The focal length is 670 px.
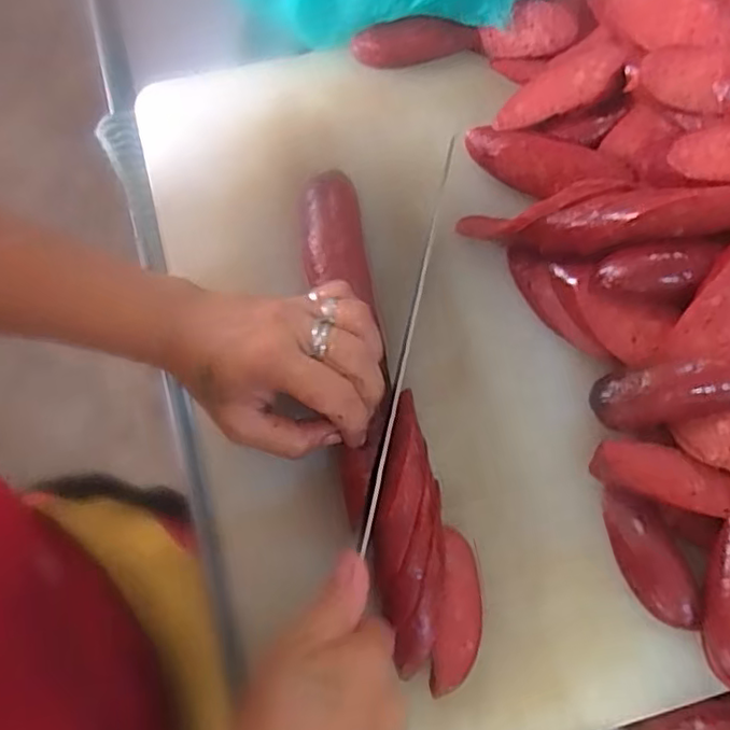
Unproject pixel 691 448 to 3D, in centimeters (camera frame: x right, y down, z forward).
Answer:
(17.5, 4.5, 35.8)

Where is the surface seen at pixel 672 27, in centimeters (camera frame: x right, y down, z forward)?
(17.6, -19.3, 38.2)

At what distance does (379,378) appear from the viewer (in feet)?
1.097

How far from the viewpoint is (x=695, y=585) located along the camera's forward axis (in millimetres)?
355

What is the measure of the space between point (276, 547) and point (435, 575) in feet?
0.310

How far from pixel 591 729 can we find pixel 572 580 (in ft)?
0.239

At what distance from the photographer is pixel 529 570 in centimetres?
36.1

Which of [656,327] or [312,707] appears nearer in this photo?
[312,707]

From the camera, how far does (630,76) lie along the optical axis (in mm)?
396

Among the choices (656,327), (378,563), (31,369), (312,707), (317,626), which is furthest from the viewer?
(31,369)

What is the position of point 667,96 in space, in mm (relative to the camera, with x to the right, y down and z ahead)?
(170, -151, 375)

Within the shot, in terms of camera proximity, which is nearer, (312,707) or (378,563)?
(312,707)

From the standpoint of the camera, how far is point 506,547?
1.199 feet

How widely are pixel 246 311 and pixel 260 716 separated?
179mm

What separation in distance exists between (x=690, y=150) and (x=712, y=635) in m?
0.256

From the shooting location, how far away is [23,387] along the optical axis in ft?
4.087

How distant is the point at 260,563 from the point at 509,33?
376 mm

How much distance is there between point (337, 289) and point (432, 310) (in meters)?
0.081

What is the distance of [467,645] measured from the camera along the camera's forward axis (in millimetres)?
335

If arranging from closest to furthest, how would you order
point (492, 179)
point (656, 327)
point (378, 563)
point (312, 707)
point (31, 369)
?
1. point (312, 707)
2. point (378, 563)
3. point (656, 327)
4. point (492, 179)
5. point (31, 369)

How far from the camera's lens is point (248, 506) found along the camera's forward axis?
38.1 cm

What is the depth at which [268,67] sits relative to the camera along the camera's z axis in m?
0.440

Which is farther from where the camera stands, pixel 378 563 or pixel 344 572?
pixel 378 563
